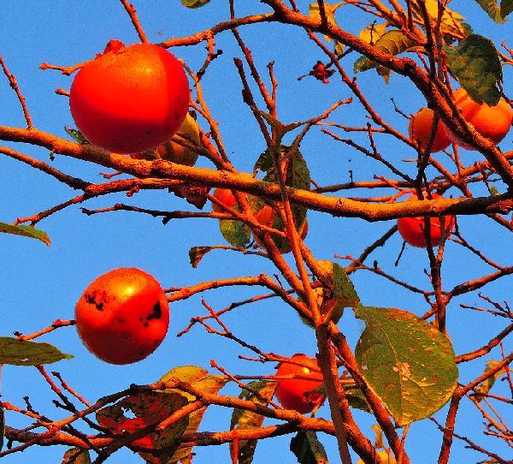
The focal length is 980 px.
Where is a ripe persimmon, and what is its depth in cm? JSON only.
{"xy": [130, 98], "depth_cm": 65.2}
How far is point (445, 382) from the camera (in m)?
0.514
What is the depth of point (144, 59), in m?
0.660
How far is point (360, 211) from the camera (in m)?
0.648
